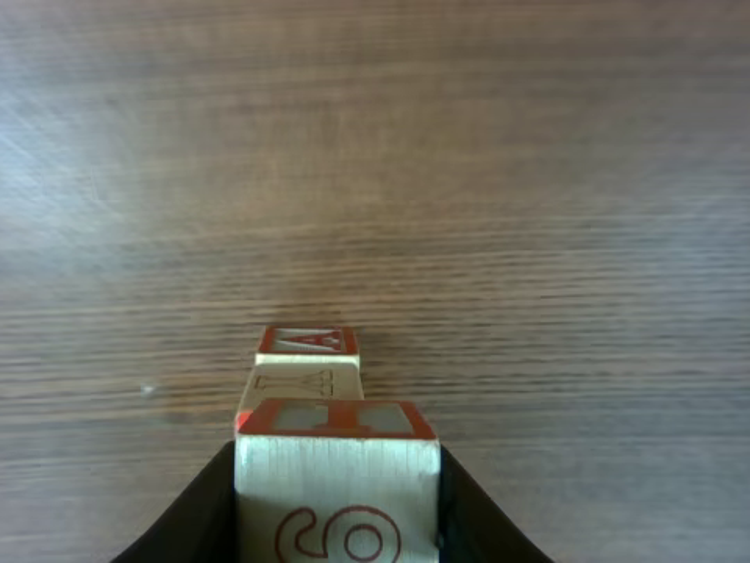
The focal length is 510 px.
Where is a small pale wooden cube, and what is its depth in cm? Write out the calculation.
Position in the image: (338, 459)
Endpoints: (235, 480), (438, 480)
Size in pixels = 438 - 235 = 203 px
True size: about 3.1 cm
Distance from the camera = focal length * true size / size in pixels = 510 * 3.1 / 203 = 7.8 cm
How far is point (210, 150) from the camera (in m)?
0.162
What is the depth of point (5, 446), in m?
0.178
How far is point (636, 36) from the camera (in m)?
0.159
